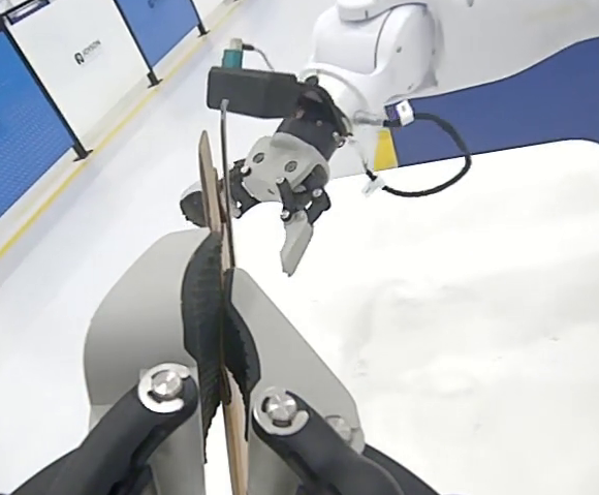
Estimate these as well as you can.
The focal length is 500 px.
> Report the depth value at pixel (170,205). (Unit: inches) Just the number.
103.5
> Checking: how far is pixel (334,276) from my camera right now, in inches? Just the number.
27.4
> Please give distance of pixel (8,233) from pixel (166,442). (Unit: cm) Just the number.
358.5
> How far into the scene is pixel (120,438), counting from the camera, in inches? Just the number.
3.0
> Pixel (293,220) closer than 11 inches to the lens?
no
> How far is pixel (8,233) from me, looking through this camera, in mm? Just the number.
3096
